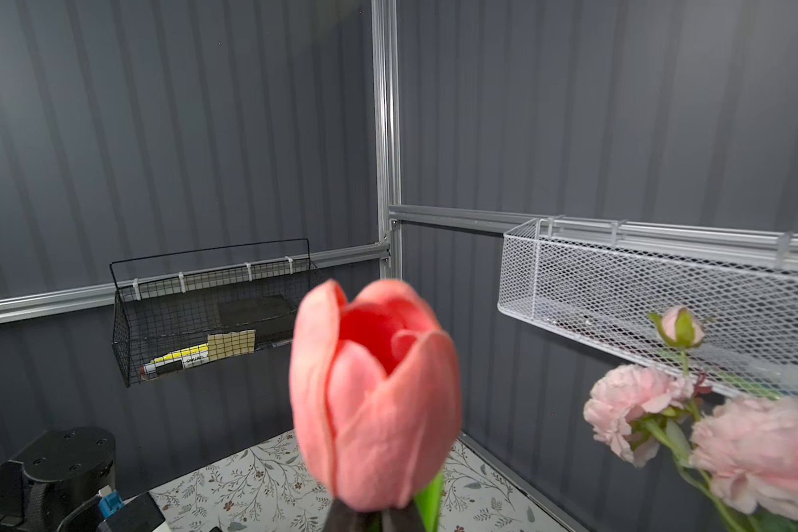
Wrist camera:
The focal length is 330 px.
Query: How far must the end effector travel sideways and vertically to aim directly at the pink tulip at (393, 421) (cm)? No need to be exact.
Result: 0 cm to the right, 4 cm up.
Query: Depth of the pink tulip at (393, 421) from the viewer (cm)? No need to be exact.
Result: 6 cm.
